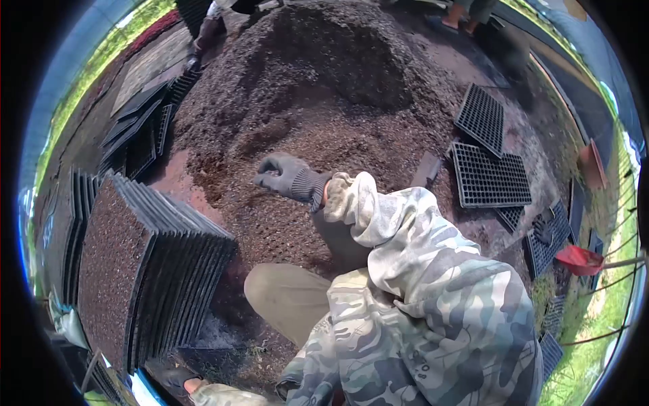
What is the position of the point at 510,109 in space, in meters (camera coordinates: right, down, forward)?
(1.230, -0.668, 0.962)

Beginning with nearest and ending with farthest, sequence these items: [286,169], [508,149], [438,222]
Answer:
[438,222], [286,169], [508,149]

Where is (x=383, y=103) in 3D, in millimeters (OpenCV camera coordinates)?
(193, -417, 776)

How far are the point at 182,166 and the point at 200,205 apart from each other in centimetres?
25.9

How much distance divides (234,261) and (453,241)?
0.748 metres

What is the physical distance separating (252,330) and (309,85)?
3.256 feet

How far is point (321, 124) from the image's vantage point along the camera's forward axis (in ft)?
2.585

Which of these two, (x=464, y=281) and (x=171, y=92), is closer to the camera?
(x=464, y=281)

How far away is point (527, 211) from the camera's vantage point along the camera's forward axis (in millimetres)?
798

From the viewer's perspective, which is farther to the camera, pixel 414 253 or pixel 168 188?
pixel 168 188

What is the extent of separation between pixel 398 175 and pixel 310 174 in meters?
0.524

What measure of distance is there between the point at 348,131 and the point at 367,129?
0.086 meters

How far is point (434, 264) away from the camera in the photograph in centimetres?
19.5

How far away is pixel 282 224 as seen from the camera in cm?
73.9

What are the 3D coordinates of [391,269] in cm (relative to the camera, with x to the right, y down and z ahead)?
(6.9, 8.4, 25.0)

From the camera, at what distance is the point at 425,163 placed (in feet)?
2.634

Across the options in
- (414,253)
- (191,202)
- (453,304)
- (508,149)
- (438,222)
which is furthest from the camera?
(508,149)

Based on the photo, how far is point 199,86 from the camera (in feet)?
2.564

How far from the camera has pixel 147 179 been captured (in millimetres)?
742

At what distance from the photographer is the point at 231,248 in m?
0.694

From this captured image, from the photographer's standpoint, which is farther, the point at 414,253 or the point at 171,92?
the point at 171,92

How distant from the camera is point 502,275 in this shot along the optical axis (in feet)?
0.424

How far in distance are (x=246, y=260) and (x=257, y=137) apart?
1.577 ft
